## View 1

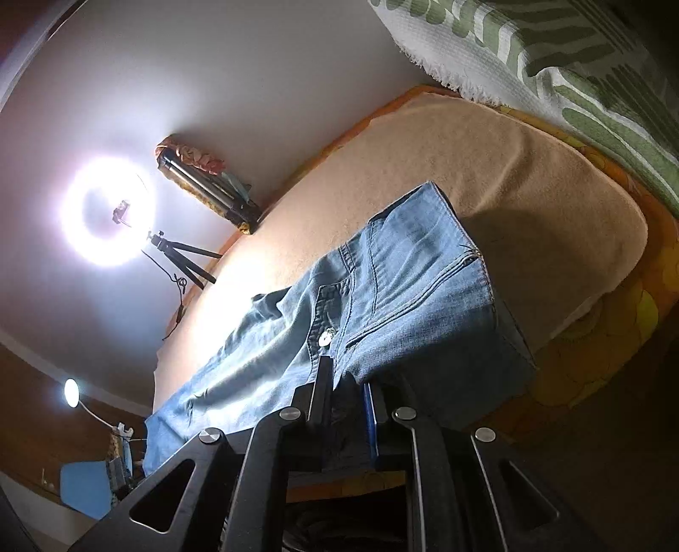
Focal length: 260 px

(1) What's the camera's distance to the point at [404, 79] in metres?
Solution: 0.41m
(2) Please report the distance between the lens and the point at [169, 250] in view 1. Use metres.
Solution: 0.50m
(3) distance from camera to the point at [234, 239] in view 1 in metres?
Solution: 0.62m
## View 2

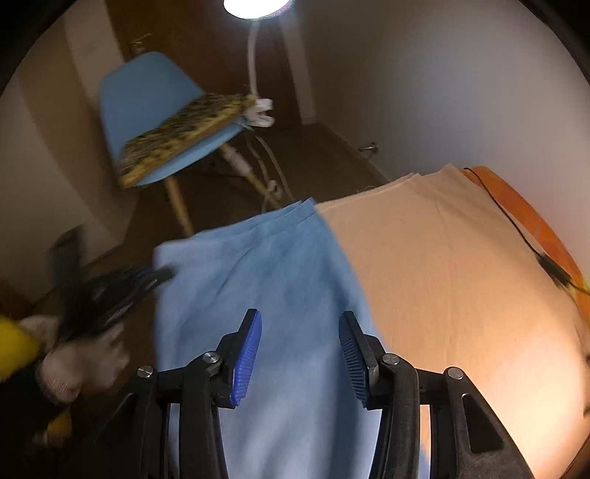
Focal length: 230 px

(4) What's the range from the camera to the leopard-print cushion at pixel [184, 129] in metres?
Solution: 0.43m
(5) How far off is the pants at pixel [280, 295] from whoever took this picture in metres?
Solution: 0.22m
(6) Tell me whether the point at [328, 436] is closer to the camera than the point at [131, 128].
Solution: yes
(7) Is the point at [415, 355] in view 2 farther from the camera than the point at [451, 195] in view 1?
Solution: no
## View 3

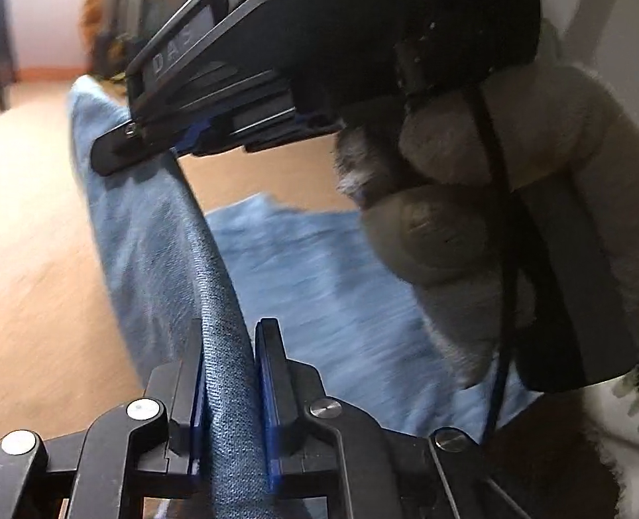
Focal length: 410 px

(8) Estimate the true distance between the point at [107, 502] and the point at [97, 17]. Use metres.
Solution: 0.57m
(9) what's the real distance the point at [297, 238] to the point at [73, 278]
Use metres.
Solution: 0.18m
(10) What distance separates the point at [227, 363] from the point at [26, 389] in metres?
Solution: 0.16m
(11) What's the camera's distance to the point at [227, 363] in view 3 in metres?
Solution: 0.10m
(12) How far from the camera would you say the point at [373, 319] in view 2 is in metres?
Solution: 0.20m
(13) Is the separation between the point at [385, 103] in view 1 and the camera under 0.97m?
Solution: yes
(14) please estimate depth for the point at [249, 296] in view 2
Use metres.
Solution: 0.22m
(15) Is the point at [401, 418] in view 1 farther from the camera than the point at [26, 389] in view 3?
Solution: no
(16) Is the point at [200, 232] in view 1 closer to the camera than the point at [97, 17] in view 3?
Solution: no
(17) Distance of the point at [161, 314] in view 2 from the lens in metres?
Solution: 0.22m
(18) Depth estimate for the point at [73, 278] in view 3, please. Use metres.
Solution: 0.24m
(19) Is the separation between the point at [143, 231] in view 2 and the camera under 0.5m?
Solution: no
